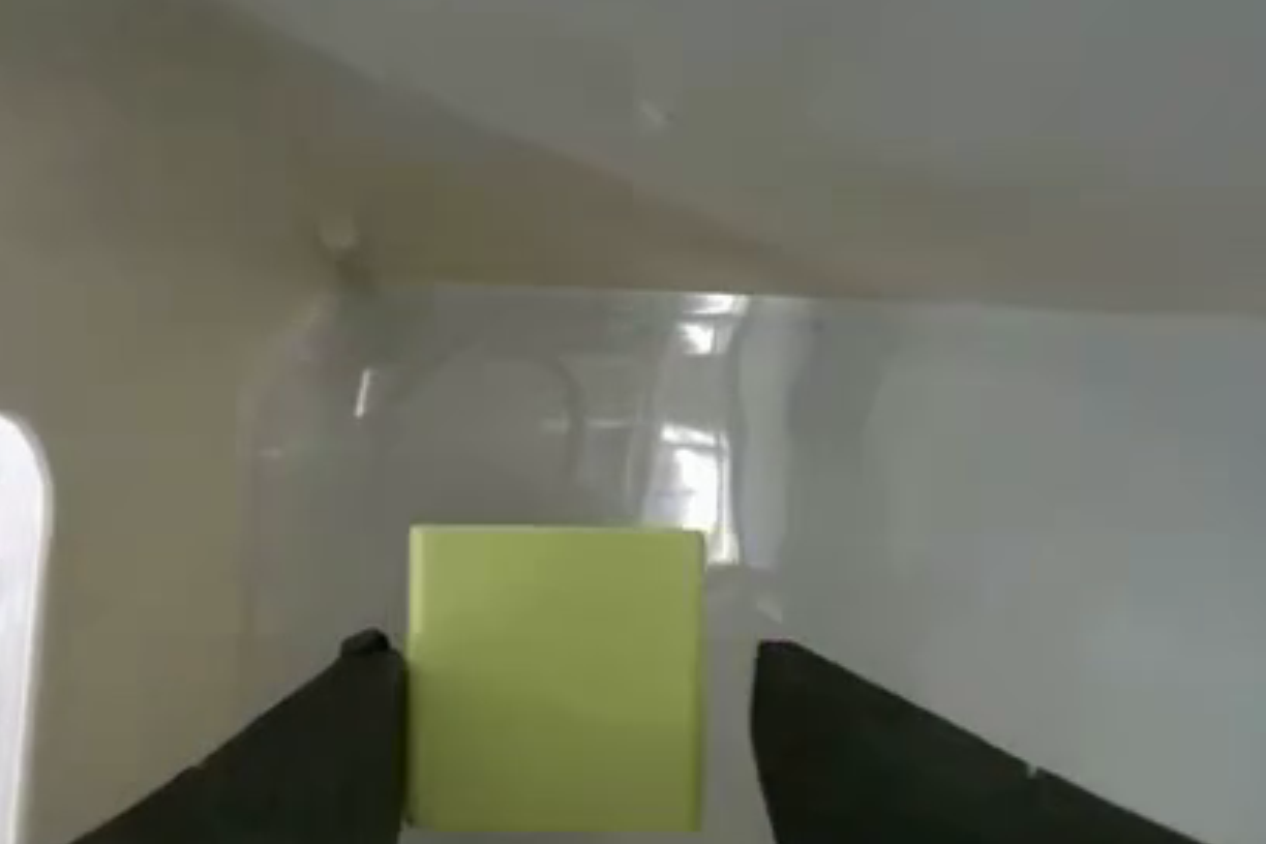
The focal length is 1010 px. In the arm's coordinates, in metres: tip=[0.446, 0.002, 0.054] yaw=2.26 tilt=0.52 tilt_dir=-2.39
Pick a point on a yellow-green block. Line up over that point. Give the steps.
Yellow-green block: pixel (556, 677)
Where the gripper would land: (585, 680)
Gap right in the image ~ -0.004 m
Gap up in the image ~ 0.000 m
Image right, in the arm's axes = (cos(yaw), sin(yaw)) = (cos(2.26), sin(2.26)) = (-0.636, 0.772)
Image up, in the arm's axes = (-sin(yaw), cos(yaw)) = (-0.772, -0.636)
Move = gap right * image right + gap up * image up = -0.004 * (-0.636, 0.772) + 0.000 * (-0.772, -0.636) = (0.003, -0.003) m
Goal = tip + move = (0.446, 0.002) + (0.003, -0.003) = (0.449, -0.001) m
Length of the move = sqrt(0.003**2 + (-0.003)**2) = 0.004 m
Lined up already (within 0.02 m)? 0.004 < 0.02, so yes
